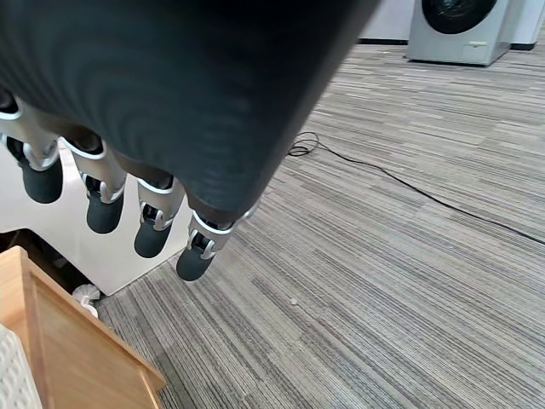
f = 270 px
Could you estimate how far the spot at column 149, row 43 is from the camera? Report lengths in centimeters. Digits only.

5.0

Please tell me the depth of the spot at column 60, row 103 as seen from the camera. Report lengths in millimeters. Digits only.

65

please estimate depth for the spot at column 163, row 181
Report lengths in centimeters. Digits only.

9.6

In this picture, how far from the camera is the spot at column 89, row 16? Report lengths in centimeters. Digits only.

4.8

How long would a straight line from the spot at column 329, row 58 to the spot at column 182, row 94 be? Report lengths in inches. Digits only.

1.2

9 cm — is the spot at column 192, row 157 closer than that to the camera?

Yes

